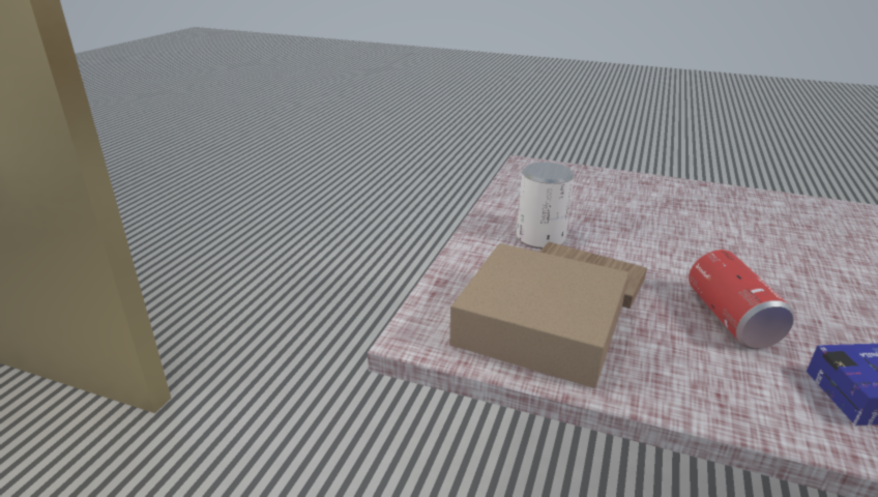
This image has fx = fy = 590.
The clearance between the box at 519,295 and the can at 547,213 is 99mm.
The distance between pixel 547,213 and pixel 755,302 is 291mm.
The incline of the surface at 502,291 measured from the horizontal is 0°.
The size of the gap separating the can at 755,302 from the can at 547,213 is 184mm.
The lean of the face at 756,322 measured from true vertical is 0°.
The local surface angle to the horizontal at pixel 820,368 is 90°.
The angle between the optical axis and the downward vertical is 60°.
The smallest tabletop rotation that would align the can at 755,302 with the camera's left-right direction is 84°.
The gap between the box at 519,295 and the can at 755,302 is 93mm.
